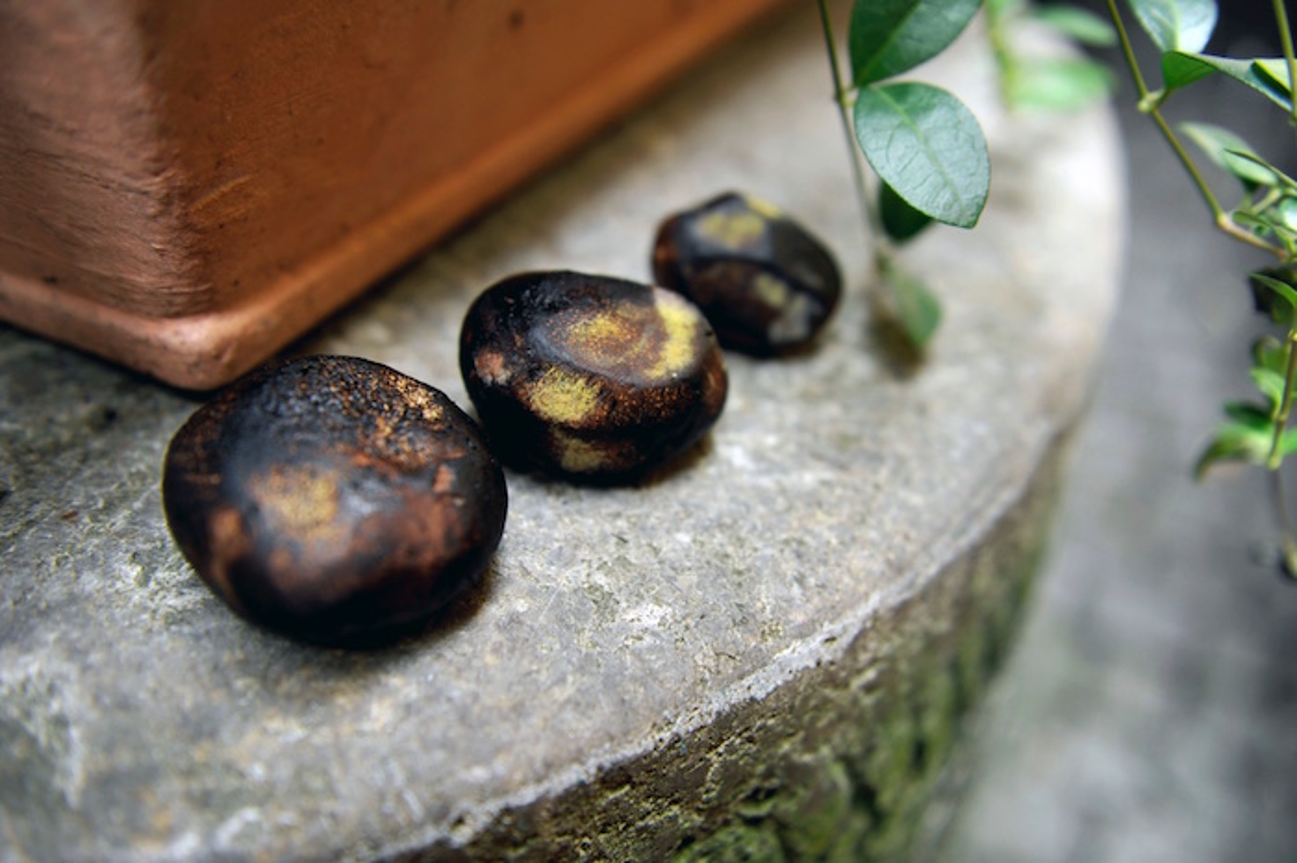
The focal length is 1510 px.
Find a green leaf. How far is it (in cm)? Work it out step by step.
Pixel: (925, 149)
Opposite edges: (869, 87), (981, 213)
Size in the image = √((981 - 869)² + (213 - 87)²) = 169 px
Physical size ≈ 1.9 cm
Distance from the camera = focal length · physical size / size in the image = 1510 · 1.9 / 169 = 17.0 cm
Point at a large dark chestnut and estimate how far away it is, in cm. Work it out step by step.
Pixel: (334, 497)
Opposite edges: (163, 478), (501, 519)
Size in the image = √((501 - 163)² + (519 - 478)²) = 340 px
Physical size ≈ 3.3 cm
Distance from the camera = focal length · physical size / size in the image = 1510 · 3.3 / 340 = 14.7 cm
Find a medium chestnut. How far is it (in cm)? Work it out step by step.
Pixel: (590, 375)
Opposite edges: (460, 350), (723, 399)
Size in the image = √((723 - 460)² + (399 - 350)²) = 268 px
Physical size ≈ 3.0 cm
Distance from the camera = focal length · physical size / size in the image = 1510 · 3.0 / 268 = 16.9 cm
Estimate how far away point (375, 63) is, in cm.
17.7
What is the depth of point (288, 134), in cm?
16.9
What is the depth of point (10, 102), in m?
0.15
